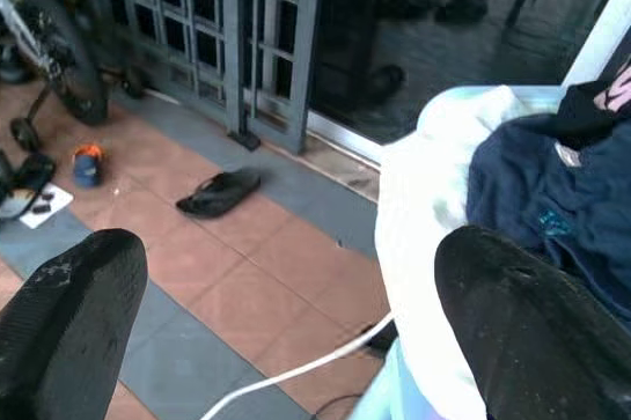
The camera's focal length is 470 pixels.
Query: Looking at this photo, what's the depth of the lone sandal at 220,193? Tell me briefly.
Result: Close to 46.6 inches.
Query: How far from the lone sandal at 220,193 is the bicycle at 28,32? Answer in a sentence.
Result: They're about 26.6 inches apart.
Query: how wide would u say the lone sandal at 220,193 is
Tell me briefly.
Result: Just about 3.9 inches.
Query: Figure out whether the bicycle at 28,32 or the white cloth at 416,275 is nearer the camera. Tell me briefly.
Result: The white cloth.
